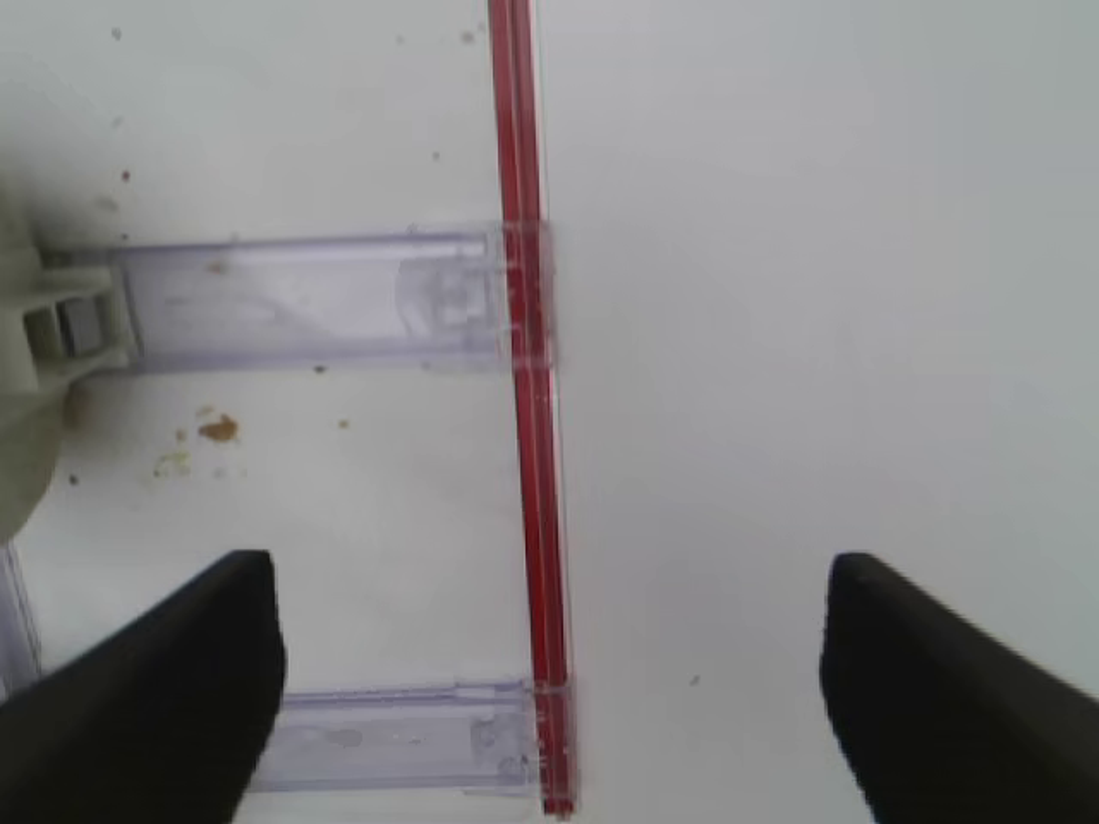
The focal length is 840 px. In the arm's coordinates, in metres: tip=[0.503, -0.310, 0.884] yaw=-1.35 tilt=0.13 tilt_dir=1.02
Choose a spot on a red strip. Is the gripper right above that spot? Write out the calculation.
Red strip: pixel (512, 55)
Spot straight below the gripper: (590, 384)
Gap right in the picture ≈ -0.021 m
Gap up in the picture ≈ 0.085 m
Picture right, in the arm's axes = (cos(yaw), sin(yaw)) = (cos(-1.35), sin(-1.35)) = (0.219, -0.976)
Picture up, in the arm's axes = (-sin(yaw), cos(yaw)) = (0.976, 0.219)
Move = gap right × picture right + gap up × picture up = -0.021 × (0.219, -0.976) + 0.085 × (0.976, 0.219) = (0.078, 0.039) m
Target = tip + move = (0.503, -0.310) + (0.078, 0.039) = (0.581, -0.271) m
Length of the move = √(0.078² + 0.039²) = 0.087 m
Lined up (within 0.02 m)? 0.087 ≥ 0.02, so no
